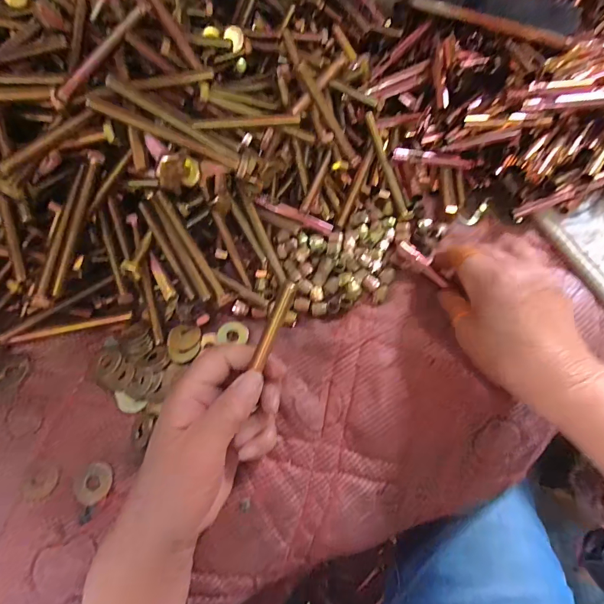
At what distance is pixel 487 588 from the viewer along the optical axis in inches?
12.10

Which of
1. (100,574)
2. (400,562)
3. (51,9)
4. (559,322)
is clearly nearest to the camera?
(100,574)

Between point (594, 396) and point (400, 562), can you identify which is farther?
point (400, 562)

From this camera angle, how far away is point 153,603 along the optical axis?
0.671ft

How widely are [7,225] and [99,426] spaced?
0.15 meters

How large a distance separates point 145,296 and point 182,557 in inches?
7.14

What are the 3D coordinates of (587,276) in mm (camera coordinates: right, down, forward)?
(242, -21, 303)

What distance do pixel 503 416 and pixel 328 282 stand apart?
172mm

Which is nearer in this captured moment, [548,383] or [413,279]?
[548,383]

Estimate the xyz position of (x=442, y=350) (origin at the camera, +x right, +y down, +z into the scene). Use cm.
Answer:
(11.3, 3.9, 28.7)

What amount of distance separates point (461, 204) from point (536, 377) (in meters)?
0.20

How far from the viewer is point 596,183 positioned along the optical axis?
0.33 metres

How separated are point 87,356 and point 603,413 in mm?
348

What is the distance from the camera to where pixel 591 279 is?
0.988ft

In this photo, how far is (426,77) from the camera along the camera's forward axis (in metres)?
0.35

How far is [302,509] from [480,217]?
0.30 m

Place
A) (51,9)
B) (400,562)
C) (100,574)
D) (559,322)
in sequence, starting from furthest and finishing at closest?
(400,562) > (51,9) > (559,322) > (100,574)

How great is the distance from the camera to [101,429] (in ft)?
0.85

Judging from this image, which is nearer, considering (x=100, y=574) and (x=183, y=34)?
(x=100, y=574)

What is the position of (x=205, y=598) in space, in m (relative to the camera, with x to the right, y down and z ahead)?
(-0.065, 0.201, 0.241)

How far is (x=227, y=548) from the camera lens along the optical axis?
243mm

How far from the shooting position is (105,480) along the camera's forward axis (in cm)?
24.3

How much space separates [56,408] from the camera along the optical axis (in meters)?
0.26
